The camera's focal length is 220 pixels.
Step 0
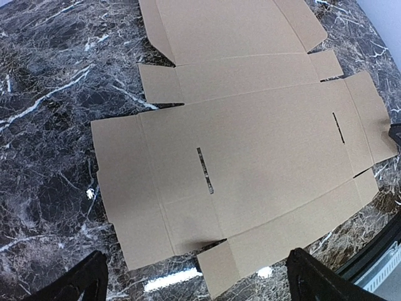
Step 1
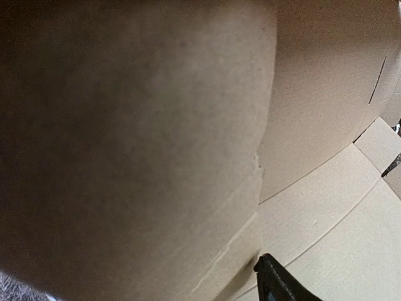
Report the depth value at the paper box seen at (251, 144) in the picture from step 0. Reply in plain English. Its depth is about 28.4 centimeters.
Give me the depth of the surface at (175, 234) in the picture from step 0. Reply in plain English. The camera is 24.6 centimeters from the surface at (175, 234) in the picture from step 0.
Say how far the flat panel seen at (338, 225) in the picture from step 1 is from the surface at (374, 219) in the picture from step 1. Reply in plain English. Approximately 5.2 centimeters.
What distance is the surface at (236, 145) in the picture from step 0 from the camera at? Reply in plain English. 28.0 centimeters.
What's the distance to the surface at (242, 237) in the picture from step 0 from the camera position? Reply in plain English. Maybe 25.7 centimeters.
